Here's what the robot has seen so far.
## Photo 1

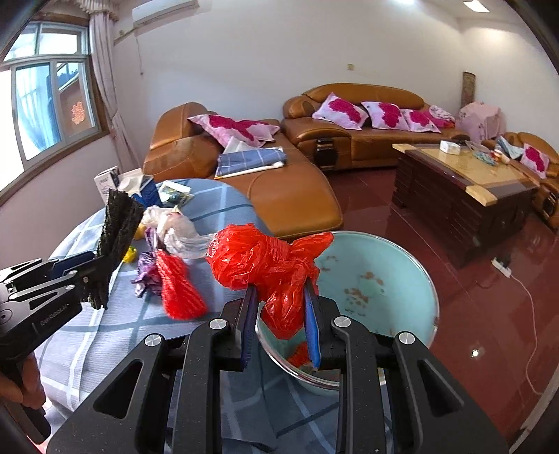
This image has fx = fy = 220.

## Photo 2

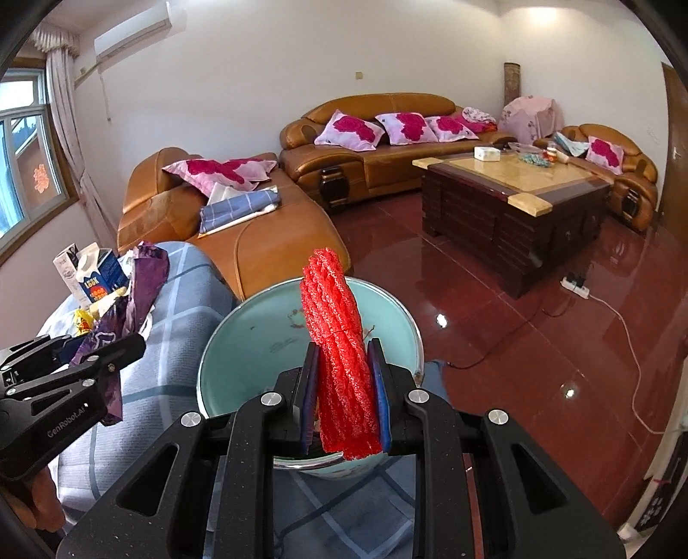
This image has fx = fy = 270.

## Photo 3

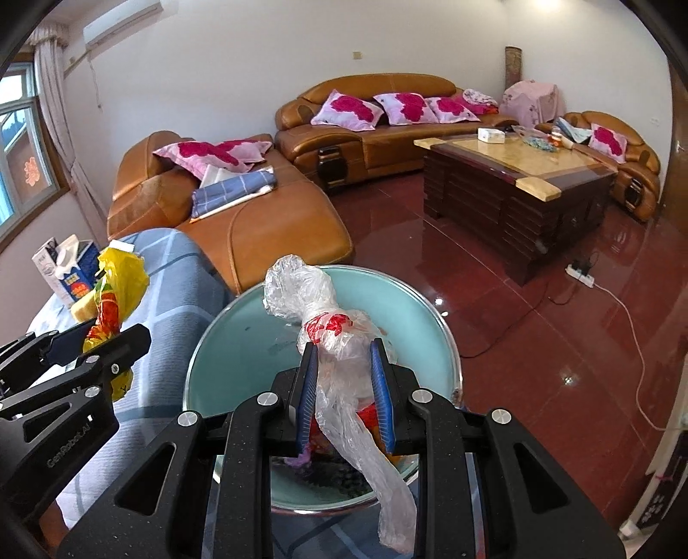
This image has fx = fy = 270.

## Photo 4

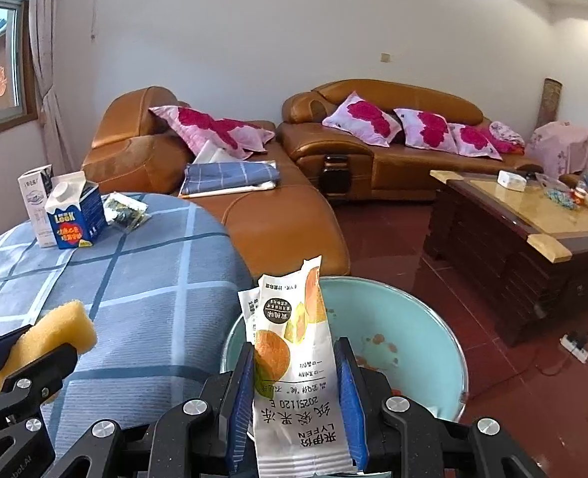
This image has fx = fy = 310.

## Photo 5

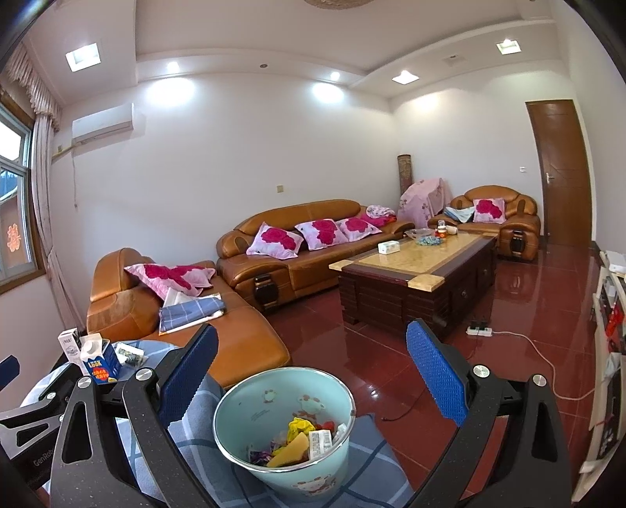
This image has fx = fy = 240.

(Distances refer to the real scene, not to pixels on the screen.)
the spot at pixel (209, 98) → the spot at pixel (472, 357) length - 354.1cm
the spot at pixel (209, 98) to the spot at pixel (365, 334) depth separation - 87.3cm
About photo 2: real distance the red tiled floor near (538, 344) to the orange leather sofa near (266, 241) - 107.5cm
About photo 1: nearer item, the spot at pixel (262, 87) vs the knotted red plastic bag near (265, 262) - The knotted red plastic bag near (265, 262)
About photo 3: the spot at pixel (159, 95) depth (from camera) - 148.7cm
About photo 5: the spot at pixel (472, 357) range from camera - 97.2cm
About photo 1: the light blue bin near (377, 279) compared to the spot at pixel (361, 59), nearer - The light blue bin near (377, 279)
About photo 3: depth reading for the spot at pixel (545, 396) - 59.8cm
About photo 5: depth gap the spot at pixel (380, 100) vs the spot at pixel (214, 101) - 149.6cm
